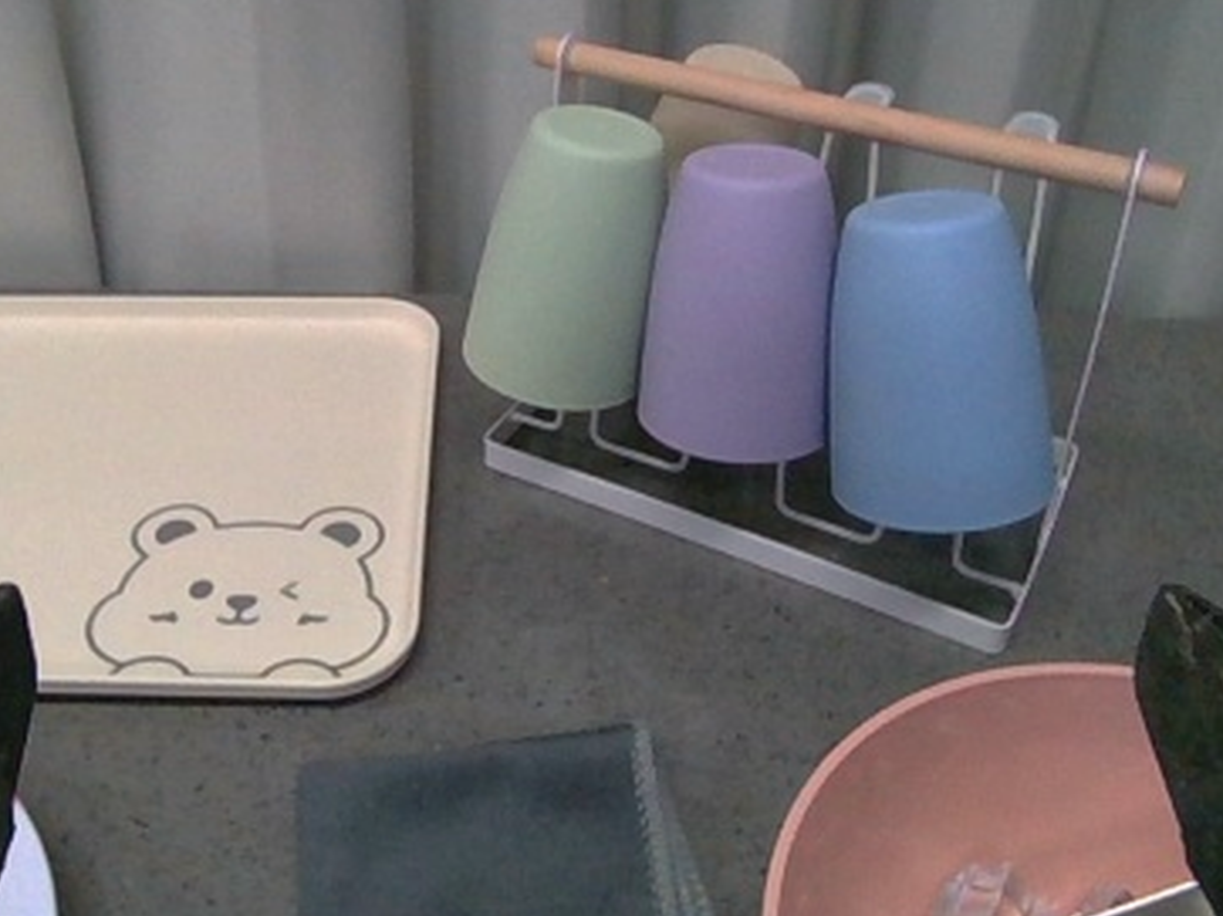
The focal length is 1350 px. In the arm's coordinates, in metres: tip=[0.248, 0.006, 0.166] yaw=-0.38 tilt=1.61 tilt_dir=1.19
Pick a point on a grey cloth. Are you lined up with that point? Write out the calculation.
Grey cloth: at (498, 914)
Going straight down, the gripper lands: below the image
Error right in the image ≈ -0.003 m
Error up in the image ≈ 0.195 m
Image right, in the arm's axes = (cos(yaw), sin(yaw)) = (cos(-0.38), sin(-0.38)) = (0.929, -0.371)
Image up, in the arm's axes = (-sin(yaw), cos(yaw)) = (0.371, 0.929)
Move = error right · image right + error up · image up = -0.003 · (0.929, -0.371) + 0.195 · (0.371, 0.929) = (0.070, 0.182) m
Goal = tip + move = (0.248, 0.006) + (0.070, 0.182) = (0.318, 0.188) m
Length of the move = √(0.070² + 0.182²) = 0.195 m
Lined up (within 0.02 m)? 0.195 ≥ 0.02, so no
